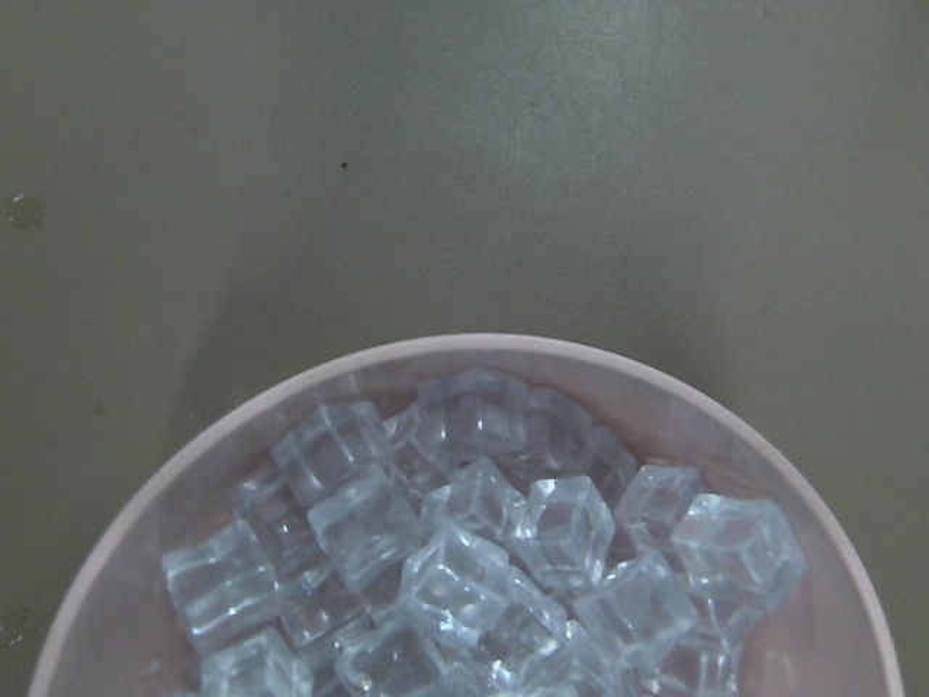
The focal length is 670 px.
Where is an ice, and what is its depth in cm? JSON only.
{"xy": [221, 580], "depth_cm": 18.0}
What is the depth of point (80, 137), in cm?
23.9
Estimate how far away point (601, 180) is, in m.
0.254
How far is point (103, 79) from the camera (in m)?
0.240
